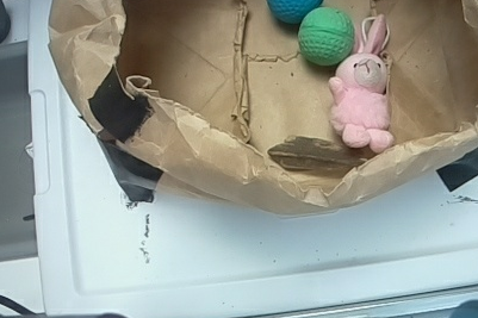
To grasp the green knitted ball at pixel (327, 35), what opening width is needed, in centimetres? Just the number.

3.9

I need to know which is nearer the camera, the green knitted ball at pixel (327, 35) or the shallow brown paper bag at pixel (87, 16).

shallow brown paper bag

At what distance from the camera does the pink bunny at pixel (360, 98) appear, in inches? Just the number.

10.5

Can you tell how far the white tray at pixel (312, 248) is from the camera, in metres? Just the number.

0.288

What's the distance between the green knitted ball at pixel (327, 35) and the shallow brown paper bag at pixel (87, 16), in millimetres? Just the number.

149

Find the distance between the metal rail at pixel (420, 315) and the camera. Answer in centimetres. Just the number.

28.0

